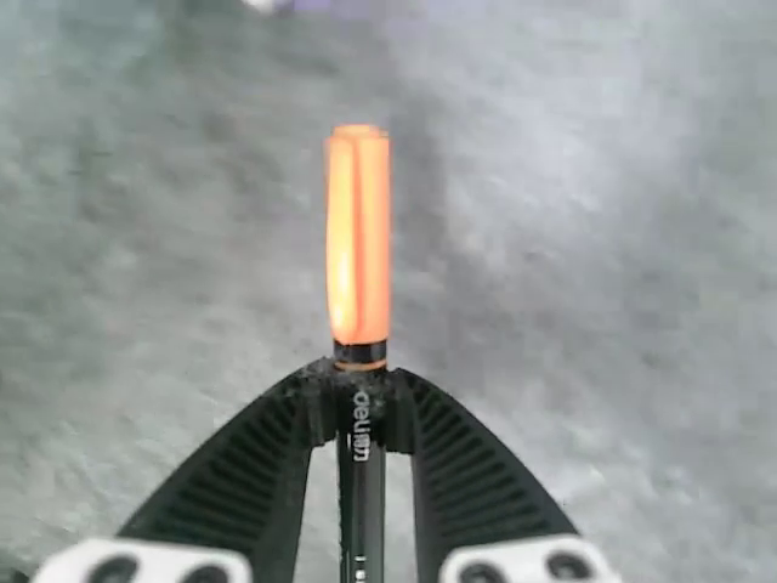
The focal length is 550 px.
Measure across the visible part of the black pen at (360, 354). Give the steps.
True size ≈ 1.1 cm
Endpoints: (334, 354), (386, 354)
Size in the image = 386 − 334 = 52 px
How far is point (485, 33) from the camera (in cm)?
12.2
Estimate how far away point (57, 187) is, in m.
0.133
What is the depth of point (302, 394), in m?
0.112
